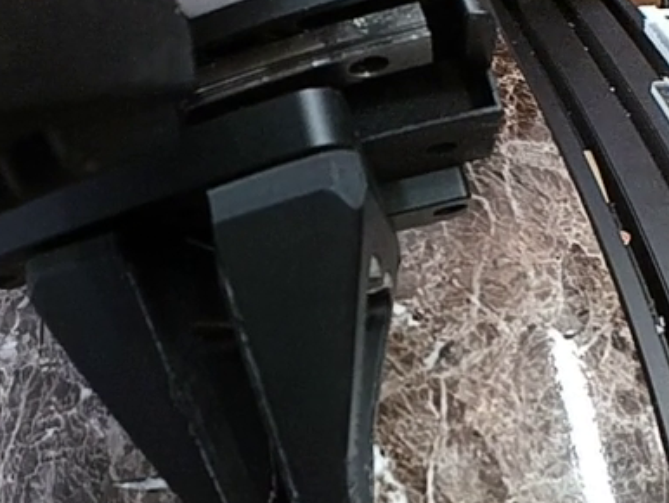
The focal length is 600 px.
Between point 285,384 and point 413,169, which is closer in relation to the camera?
point 285,384

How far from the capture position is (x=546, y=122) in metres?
0.250

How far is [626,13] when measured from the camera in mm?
293

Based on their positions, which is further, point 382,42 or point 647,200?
point 647,200

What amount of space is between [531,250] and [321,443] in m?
0.152

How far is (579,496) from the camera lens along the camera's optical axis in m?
0.156

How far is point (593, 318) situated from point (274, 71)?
15.2cm

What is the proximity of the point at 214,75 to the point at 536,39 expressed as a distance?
257 mm

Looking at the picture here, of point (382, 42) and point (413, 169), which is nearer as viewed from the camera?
point (382, 42)

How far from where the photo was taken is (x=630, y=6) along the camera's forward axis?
0.972ft

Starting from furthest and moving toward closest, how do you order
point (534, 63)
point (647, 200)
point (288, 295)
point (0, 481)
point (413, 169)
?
point (534, 63)
point (647, 200)
point (0, 481)
point (413, 169)
point (288, 295)

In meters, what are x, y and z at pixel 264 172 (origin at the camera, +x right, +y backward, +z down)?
(-0.009, -0.076, -0.010)

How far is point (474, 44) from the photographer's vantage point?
0.272ft

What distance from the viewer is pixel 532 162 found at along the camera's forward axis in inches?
9.30

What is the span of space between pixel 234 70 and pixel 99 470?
16.1cm

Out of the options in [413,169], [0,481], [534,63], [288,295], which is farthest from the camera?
[534,63]

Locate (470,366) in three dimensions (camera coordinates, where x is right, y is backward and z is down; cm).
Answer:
(4.5, -18.9, 3.7)

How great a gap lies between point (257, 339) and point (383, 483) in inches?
4.41

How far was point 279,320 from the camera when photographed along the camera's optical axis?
0.254 feet

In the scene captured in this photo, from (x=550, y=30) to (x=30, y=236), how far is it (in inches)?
11.34

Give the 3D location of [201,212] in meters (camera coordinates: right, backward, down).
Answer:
(-0.019, -0.085, -0.006)

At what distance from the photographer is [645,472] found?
0.156 m

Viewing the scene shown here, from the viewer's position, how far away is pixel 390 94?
94 millimetres
